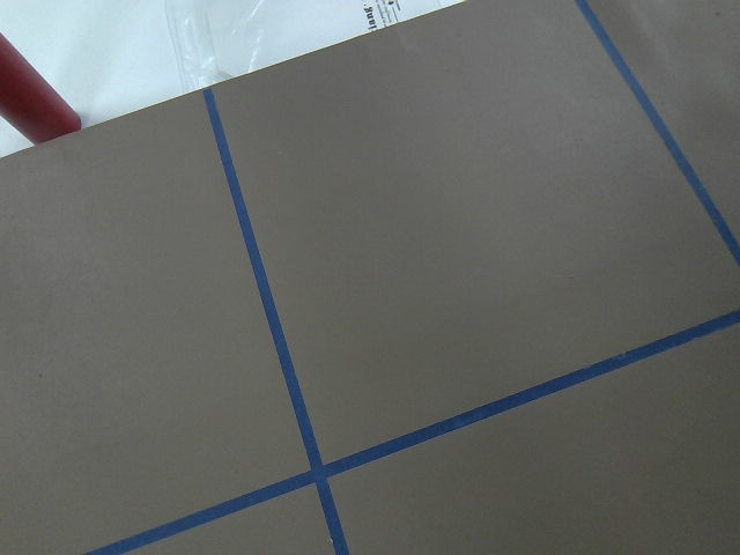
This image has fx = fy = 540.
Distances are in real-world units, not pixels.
Operator: What's the spatial distance between the spot at (x=280, y=279) and the spot at (x=397, y=117)?
Robot: 200 mm
Operator: Does the spot at (x=397, y=117) fall at a range of less than 880 mm from the camera? True or false?
Robot: true
Operator: Camera distance of the spot at (x=91, y=345)?
Robot: 481 mm
